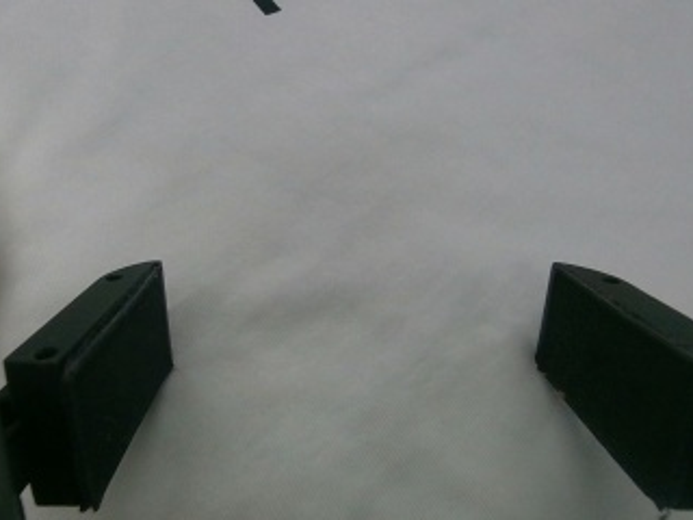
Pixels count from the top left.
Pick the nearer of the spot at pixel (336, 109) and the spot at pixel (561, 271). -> It looks like the spot at pixel (561, 271) is nearer.
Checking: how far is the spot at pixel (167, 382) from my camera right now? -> 8.9 cm or so.
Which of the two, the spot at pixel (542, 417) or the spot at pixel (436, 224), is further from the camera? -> The spot at pixel (436, 224) is further.
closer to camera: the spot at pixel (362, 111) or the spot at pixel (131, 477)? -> Going with the spot at pixel (131, 477).
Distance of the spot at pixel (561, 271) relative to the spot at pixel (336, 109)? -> It's about 8.0 cm.
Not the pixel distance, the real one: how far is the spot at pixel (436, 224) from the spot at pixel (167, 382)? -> Straight line: 7.2 cm.
